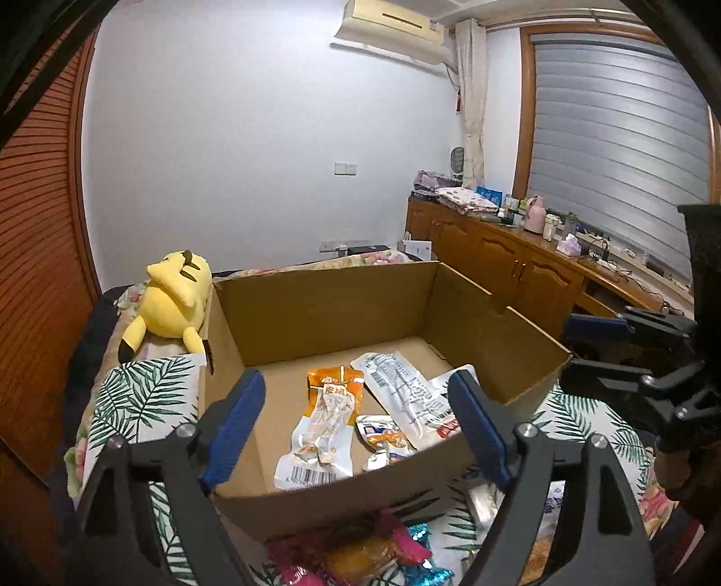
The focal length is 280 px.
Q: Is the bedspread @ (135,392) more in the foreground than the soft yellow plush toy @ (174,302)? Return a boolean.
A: True
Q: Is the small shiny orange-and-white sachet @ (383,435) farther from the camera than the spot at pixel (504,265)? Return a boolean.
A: False
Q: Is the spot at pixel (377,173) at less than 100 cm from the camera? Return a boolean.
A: False
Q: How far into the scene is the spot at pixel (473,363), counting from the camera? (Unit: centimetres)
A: 33.5 cm
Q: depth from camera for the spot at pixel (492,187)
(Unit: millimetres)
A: 1844 mm
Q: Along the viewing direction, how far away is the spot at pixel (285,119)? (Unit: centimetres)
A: 152.4 cm
